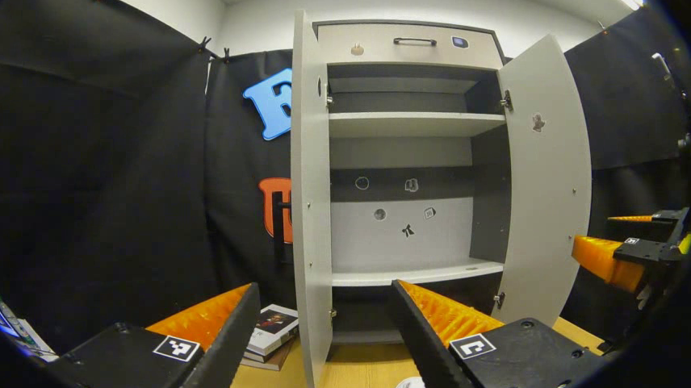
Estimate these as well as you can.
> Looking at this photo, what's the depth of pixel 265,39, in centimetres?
Looks like 119.4 centimetres.
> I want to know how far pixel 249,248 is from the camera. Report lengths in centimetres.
The camera is 94.1 centimetres from pixel 249,248.
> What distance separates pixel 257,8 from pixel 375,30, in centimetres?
123.6 centimetres
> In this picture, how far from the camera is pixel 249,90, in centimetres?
That's 93.3 centimetres.
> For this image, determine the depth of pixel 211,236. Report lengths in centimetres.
Around 92.9 centimetres.
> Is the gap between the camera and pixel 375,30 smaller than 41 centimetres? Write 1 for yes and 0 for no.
0
